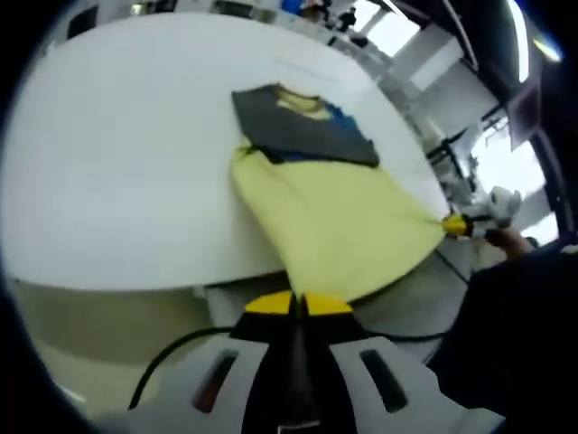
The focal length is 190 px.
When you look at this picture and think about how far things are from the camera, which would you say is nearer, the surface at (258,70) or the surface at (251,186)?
The surface at (251,186).

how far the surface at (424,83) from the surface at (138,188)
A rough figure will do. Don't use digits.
Four hundred seventy-one centimetres.

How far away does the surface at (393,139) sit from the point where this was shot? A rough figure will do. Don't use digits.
Fifty-nine centimetres.

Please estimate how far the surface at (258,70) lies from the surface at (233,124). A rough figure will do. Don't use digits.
Twenty-five centimetres.

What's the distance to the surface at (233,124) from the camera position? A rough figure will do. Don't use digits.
Twenty-eight centimetres.

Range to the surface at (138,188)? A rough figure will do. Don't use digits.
Eighteen centimetres.

